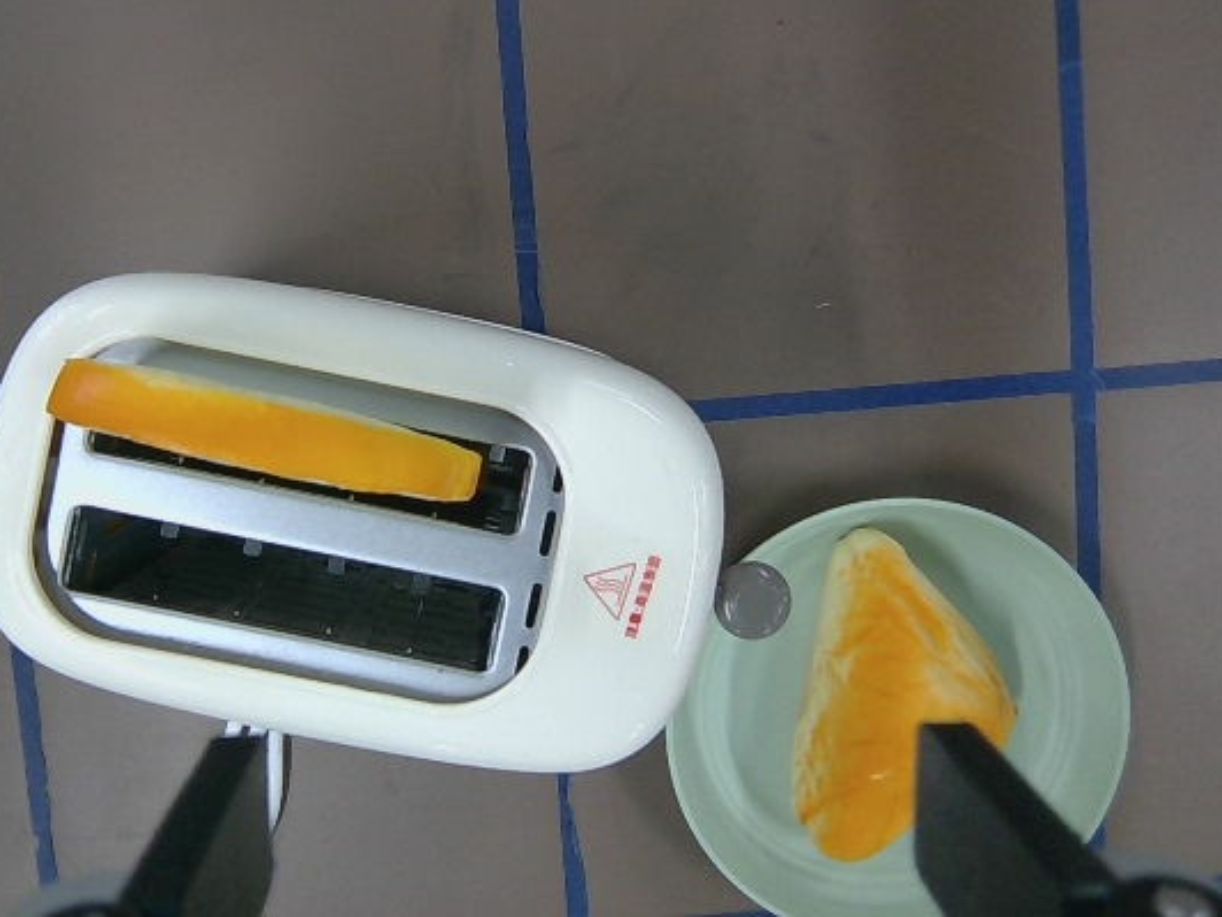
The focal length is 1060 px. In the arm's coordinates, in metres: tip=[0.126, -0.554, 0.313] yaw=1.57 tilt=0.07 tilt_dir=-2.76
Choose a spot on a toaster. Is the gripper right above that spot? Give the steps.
Toaster: at (517, 623)
Where the gripper would land: (562, 548)
Gap right in the image ≈ -0.013 m
Gap up in the image ≈ -0.023 m
Image right, in the arm's axes = (cos(yaw), sin(yaw)) = (cos(1.57), sin(1.57)) = (0.001, 1.000)
Image up, in the arm's axes = (-sin(yaw), cos(yaw)) = (-1.000, 0.001)
Move = gap right × image right + gap up × image up = -0.013 × (0.001, 1.000) + (-0.023) × (-1.000, 0.001) = (0.023, -0.013) m
Target = tip + move = (0.126, -0.554) + (0.023, -0.013) = (0.149, -0.567) m
Length of the move = √(0.023² + (-0.013)²) = 0.026 m
Lined up (within 0.02 m)? 0.026 ≥ 0.02, so no
